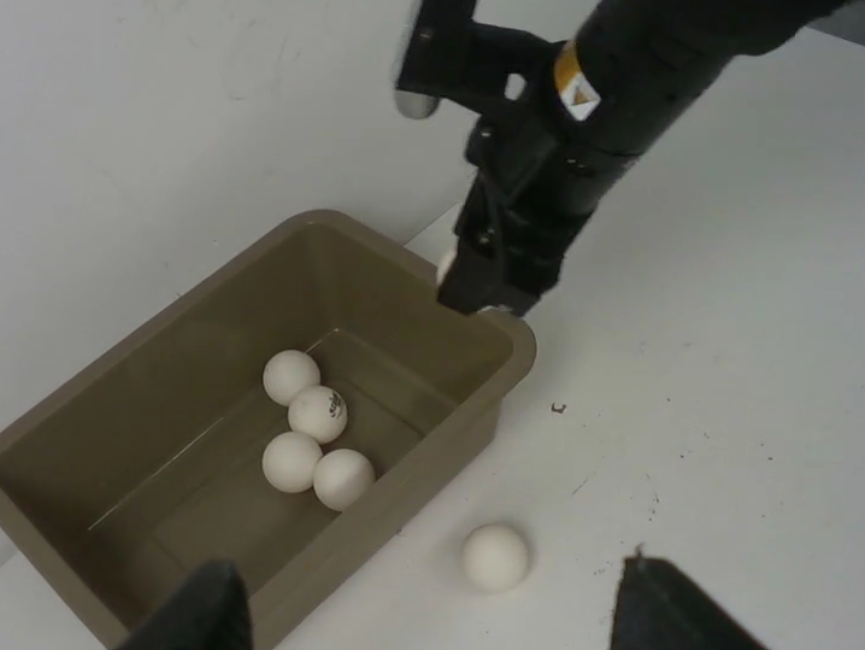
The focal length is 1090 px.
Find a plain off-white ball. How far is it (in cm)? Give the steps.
Position in the image: (493, 544)
Endpoints: (462, 558), (529, 558)
Apparent size = 529 - 462 = 67 px
Physical size ≈ 3.9 cm
Depth = focal length · physical size / apparent size = 1090 · 3.9 / 67 = 63.4 cm
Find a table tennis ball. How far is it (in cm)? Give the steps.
Position in the image: (289, 456)
Endpoints: (280, 489), (299, 433)
Apparent size = √((299 - 280)² + (489 - 433)²) = 59 px
Physical size ≈ 3.8 cm
Depth = focal length · physical size / apparent size = 1090 · 3.8 / 59 = 70.2 cm
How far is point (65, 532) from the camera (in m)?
0.70
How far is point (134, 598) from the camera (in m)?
0.68
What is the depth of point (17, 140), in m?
0.59
